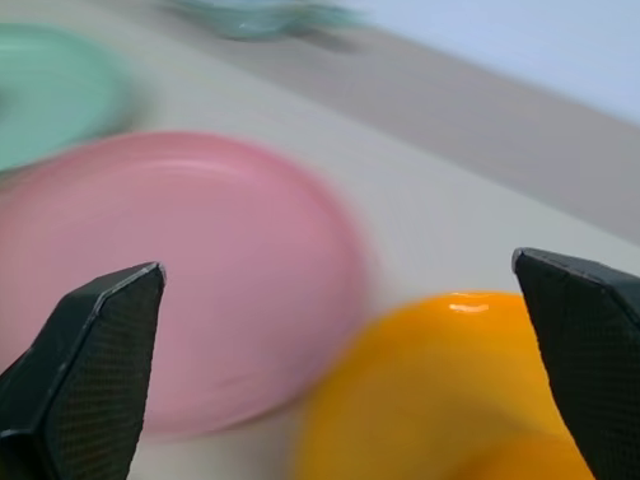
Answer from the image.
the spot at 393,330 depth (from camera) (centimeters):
23.9
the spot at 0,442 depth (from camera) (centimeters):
5.3
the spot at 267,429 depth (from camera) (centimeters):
20.3
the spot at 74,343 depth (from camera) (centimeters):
6.4
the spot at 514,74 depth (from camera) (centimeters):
50.7
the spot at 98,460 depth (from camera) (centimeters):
6.6
